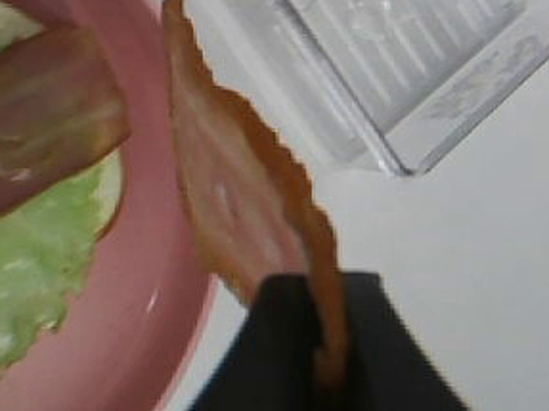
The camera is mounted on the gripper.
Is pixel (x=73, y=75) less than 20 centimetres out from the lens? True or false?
false

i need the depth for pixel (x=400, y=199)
approximately 38.4 centimetres

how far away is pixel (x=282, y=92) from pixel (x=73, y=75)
approximately 9.4 centimetres

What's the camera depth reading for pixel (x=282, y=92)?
approximately 36.4 centimetres

